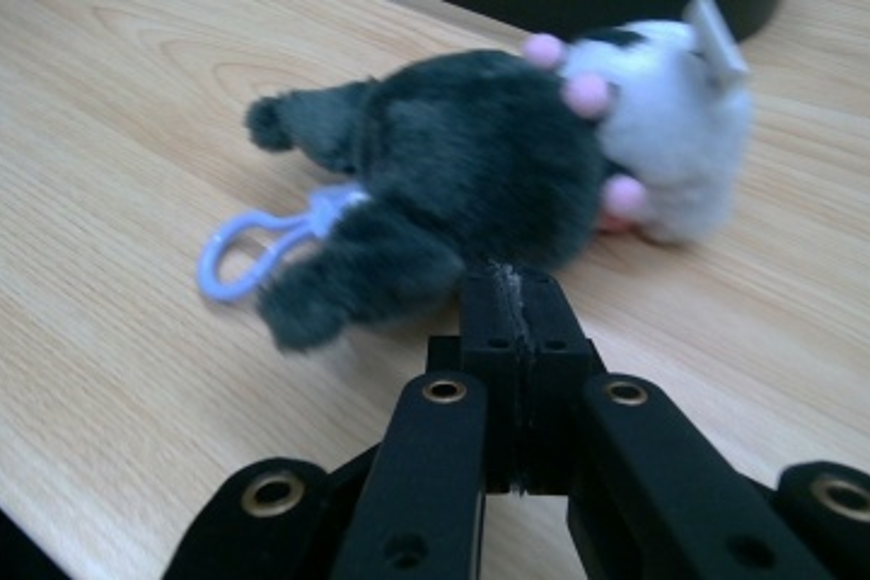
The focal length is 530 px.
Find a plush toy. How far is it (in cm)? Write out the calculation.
Pixel: (467, 151)
Opposite edges: (394, 72), (446, 296)
Size in pixels = √((446 − 394)² + (296 − 72)²) = 230 px
True size ≈ 5.1 cm
Depth = focal length × true size / size in pixels = 530 × 5.1 / 230 = 11.8 cm
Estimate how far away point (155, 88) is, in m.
0.194
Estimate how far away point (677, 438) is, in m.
0.064
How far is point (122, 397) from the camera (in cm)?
12.5
